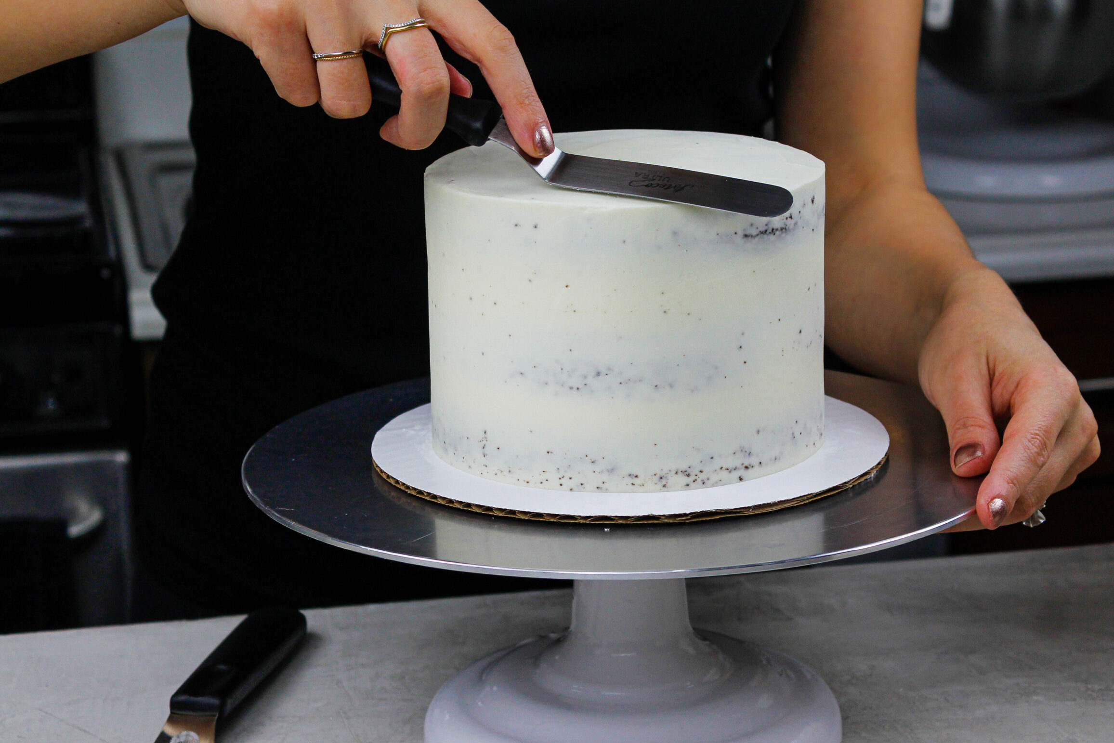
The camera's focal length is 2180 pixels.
The metal turntable top — real length? I need it in millimetres. Format: JSON
Answer:
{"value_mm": 293}
Can you tell whether the white frosted cake is broader than 300 millimeters? Format: JSON
Answer:
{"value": false}
The white frosted cake at column 624, row 319 is how far from the white cake board at column 741, row 497? I need it in millimetres. Format: JSON
Answer:
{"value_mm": 89}
Quick question, how long is the white cake board? I need it in millimetres. Format: JSON
Answer:
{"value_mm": 207}
